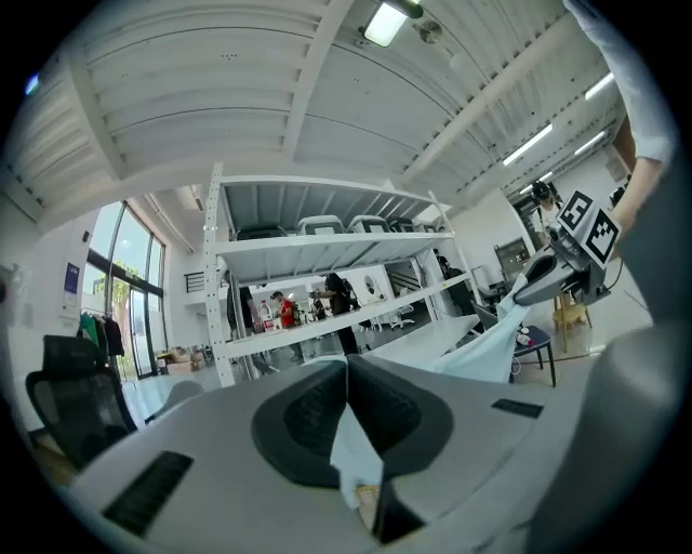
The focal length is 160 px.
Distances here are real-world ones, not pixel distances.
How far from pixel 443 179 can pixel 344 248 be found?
3.21m

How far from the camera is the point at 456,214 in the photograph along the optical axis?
4420mm

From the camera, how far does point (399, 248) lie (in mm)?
1348

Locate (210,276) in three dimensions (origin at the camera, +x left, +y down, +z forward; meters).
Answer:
(0.525, 0.015, 0.539)

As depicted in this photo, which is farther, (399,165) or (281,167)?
(399,165)

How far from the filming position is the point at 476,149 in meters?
2.01

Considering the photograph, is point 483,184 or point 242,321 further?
point 483,184

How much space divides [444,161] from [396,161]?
3.294 feet

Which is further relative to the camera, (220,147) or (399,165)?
(399,165)

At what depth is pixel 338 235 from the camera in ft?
2.78

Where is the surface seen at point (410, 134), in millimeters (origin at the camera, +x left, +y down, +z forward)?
(-893, -1848, 1707)

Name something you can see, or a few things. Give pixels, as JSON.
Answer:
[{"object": "garment", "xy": [354, 449]}]

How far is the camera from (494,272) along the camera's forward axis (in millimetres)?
3662

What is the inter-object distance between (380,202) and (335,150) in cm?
109.2

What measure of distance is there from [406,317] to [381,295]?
890mm

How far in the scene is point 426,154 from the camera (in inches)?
78.53

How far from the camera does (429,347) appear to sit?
3.321 ft

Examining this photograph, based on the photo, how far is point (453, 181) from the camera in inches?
113.26
